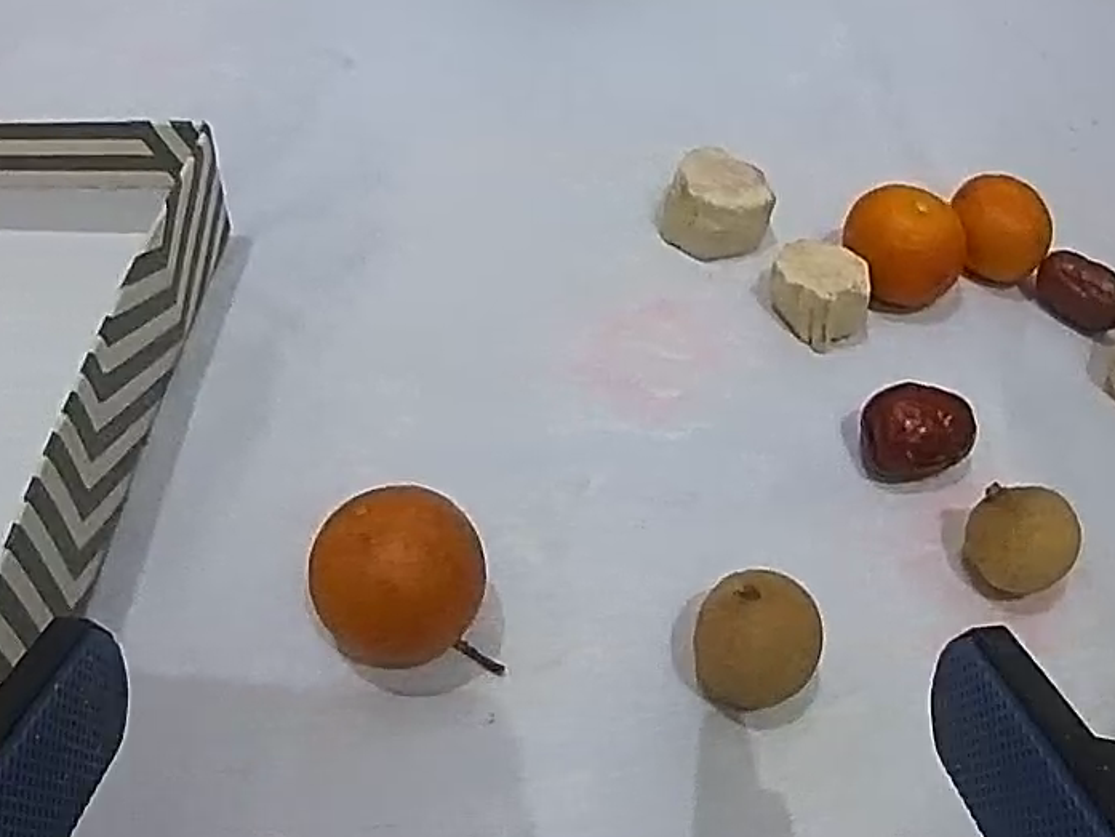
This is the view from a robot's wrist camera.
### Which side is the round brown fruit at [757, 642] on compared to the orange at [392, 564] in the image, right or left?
Right

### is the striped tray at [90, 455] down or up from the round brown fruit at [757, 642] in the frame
Up

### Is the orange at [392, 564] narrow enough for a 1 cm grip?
No

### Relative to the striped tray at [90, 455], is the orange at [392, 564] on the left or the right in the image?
Right

